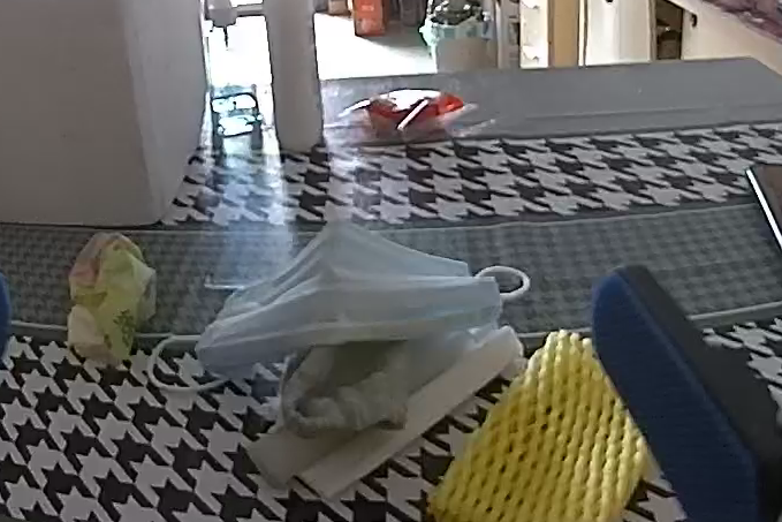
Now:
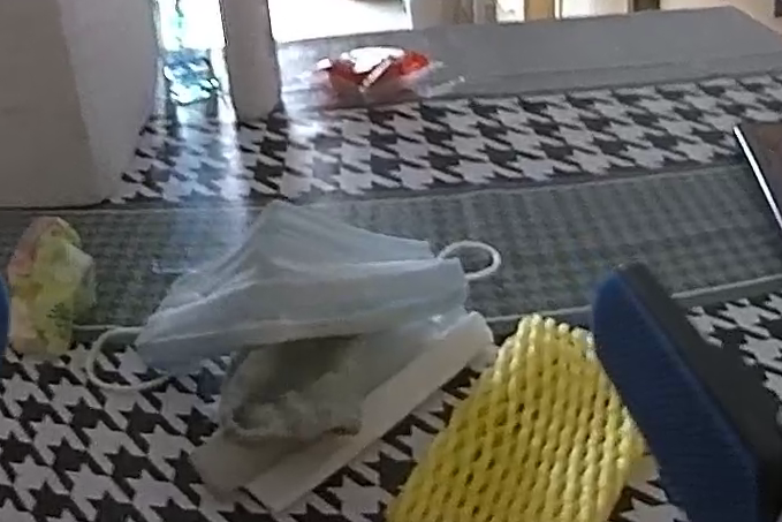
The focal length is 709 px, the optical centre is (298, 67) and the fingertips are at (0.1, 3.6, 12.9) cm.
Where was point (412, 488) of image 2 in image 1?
[452, 476]
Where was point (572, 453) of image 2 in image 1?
[594, 448]
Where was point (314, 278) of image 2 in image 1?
[369, 286]
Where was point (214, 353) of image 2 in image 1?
[270, 356]
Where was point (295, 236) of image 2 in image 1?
[351, 249]
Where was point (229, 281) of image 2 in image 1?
[290, 290]
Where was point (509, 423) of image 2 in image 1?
[538, 422]
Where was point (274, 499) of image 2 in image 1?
[325, 487]
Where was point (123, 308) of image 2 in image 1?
[180, 319]
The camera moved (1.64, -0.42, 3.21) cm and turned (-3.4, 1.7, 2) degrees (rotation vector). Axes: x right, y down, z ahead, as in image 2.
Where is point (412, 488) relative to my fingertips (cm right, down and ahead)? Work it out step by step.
In image 1: (452, 476)
Lens distortion: large, but it has little effect on this depth
With the camera's turn undone = (452, 476) rotated by (3.4, -1.7, -2) degrees = (439, 414)
Parallax in y = 414 - 488 = -74 px
Pixels from centre = 414 - 67 = 347 px
Depth = (focal length * move down - pixels from centre * move ahead) / parallax = (709 * (-0.42) - 347 * 3.21) / (-74) = (-297.78 - 1113.87) / (-74) = -1411.65 / (-74) = 19.1 cm
Right of the camera ~ 3.6 cm
Down from the camera ~ 13.1 cm
From the fingertips = (right, down, depth) - fingertips = (3.6, 13.1, 19.1) - (0.1, 3.6, 12.9) = (3.5, 9.5, 6.2) cm
Between the fingers? no
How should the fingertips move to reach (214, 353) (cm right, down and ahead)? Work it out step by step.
In image 1: (270, 356)
Lens distortion: too large to triangulate
Estimated depth ~ 23.5 cm
Right of the camera ~ -3.0 cm
Down from the camera ~ 10.1 cm
From the fingertips = (right, down, depth) - fingertips = (-3.0, 10.1, 23.5) - (0.1, 3.6, 12.9) = (-3.1, 6.5, 10.6) cm
Between the fingers? no
